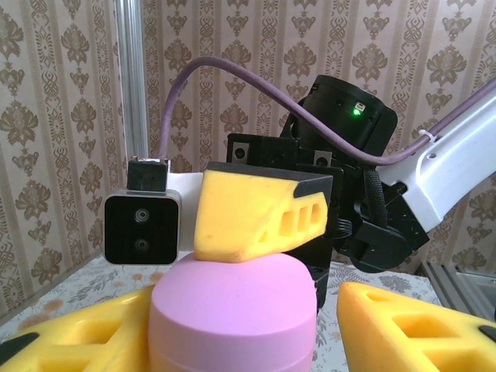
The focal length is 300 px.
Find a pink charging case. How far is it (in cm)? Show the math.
Location: (243, 317)
Edges: (149, 312), (315, 312)
Size in the image = 315 - 149 = 166 px
Physical size ≈ 3.6 cm
Depth = focal length * physical size / size in the image = 300 * 3.6 / 166 = 6.5 cm
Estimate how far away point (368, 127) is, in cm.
21.7
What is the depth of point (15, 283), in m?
0.519
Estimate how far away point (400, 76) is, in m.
0.602
